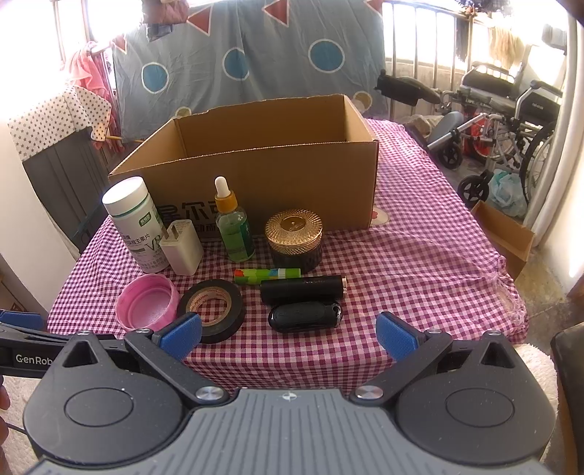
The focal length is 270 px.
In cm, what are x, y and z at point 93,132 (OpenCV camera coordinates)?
(-98.3, -58.4, 101.3)

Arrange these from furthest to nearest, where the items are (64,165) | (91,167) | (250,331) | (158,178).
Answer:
(91,167) > (64,165) > (158,178) > (250,331)

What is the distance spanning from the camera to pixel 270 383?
21.7 centimetres

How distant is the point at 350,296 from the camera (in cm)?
24.8

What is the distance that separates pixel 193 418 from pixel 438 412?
0.170ft

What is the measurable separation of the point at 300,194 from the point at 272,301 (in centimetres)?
11.2

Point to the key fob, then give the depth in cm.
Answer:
(305,317), 22.2 cm

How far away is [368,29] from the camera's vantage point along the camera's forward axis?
1.12 m

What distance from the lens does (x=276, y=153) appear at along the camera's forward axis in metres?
0.25

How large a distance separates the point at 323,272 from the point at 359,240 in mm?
62

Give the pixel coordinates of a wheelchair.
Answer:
(511, 121)

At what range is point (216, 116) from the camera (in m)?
0.41

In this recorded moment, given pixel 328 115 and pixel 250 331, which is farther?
pixel 328 115

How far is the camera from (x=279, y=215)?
0.28 m

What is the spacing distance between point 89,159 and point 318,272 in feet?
4.40

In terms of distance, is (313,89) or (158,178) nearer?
(158,178)

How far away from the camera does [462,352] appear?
72 millimetres

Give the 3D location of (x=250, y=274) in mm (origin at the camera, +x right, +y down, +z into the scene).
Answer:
(-37, 24, 261)

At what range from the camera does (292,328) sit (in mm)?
222

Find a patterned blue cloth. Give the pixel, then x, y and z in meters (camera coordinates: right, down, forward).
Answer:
[248,62], at (-0.233, -1.068, 1.286)
